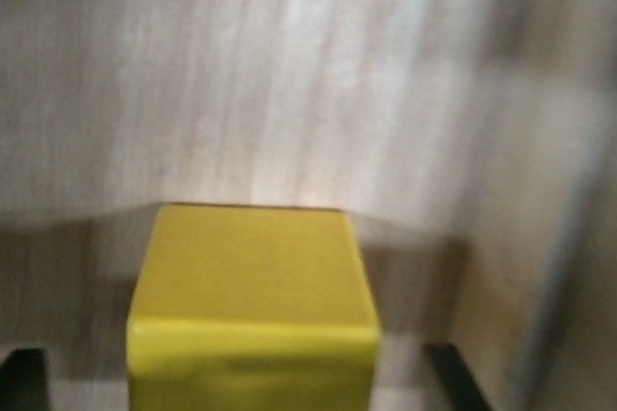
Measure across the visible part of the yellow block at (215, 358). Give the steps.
Actual span ≈ 4.9 cm
Endpoints: (127, 357), (373, 361)
Span in the image = √((373 - 127)² + (361 - 357)²) = 246 px
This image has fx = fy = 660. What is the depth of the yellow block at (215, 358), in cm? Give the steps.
Distance from the camera = focal length · actual span / span in the image = 660 · 4.9 / 246 = 13.1 cm
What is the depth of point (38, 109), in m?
0.162
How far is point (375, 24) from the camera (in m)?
0.158
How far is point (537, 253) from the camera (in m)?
0.150
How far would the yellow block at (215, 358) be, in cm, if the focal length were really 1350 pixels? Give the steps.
Distance from the camera = focal length · actual span / span in the image = 1350 · 4.9 / 246 = 26.9 cm
